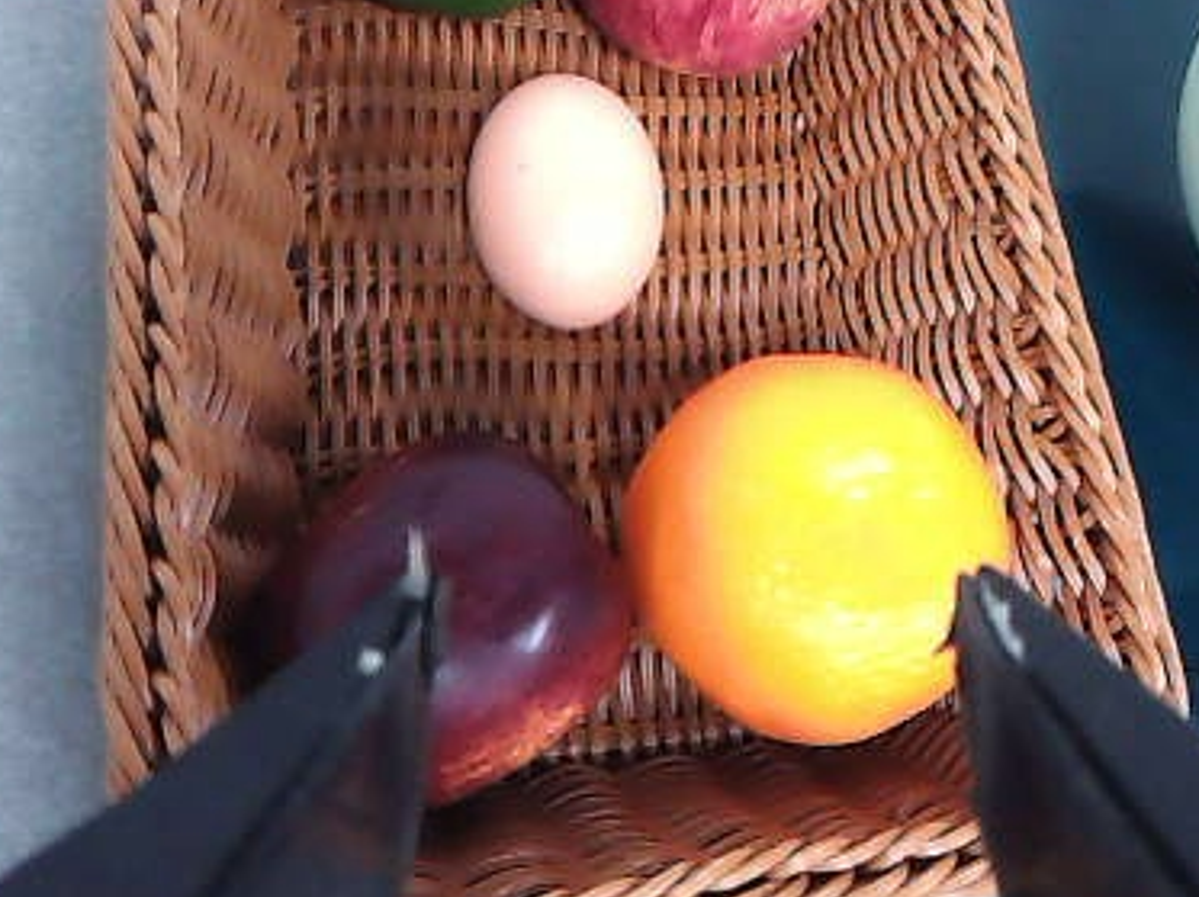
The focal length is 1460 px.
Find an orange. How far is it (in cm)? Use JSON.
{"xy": [811, 506], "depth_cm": 27.7}
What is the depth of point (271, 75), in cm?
33.5
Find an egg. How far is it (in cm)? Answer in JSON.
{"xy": [567, 184], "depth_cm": 31.1}
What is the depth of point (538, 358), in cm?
33.7
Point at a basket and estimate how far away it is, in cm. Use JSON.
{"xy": [303, 313], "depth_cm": 32.7}
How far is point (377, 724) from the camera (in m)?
0.104
